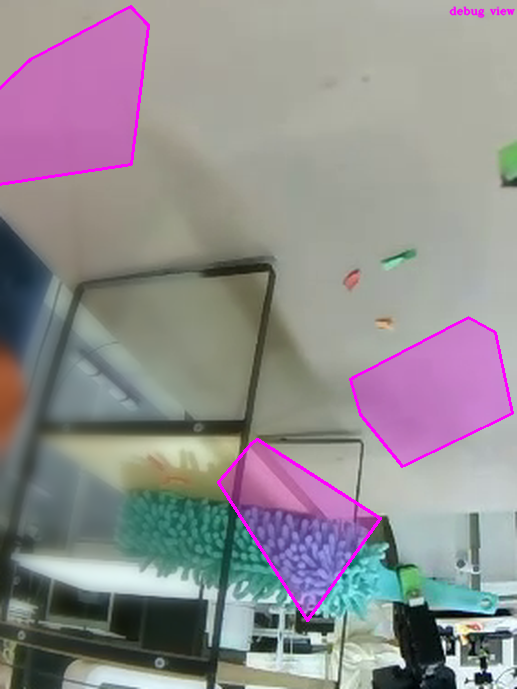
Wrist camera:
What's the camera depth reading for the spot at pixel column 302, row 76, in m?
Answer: Around 0.400 m.
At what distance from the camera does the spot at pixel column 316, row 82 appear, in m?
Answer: It's 0.404 m away.
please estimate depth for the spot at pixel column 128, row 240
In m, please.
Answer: Close to 0.567 m.
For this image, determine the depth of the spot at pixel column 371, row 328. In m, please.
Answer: Its depth is about 0.652 m.
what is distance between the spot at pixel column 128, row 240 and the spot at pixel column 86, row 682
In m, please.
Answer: Roughly 0.370 m.
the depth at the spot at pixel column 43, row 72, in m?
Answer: About 0.411 m from the camera.
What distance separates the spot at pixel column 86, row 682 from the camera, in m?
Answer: Around 0.449 m.
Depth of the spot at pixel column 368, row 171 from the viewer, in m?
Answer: Its depth is about 0.468 m.
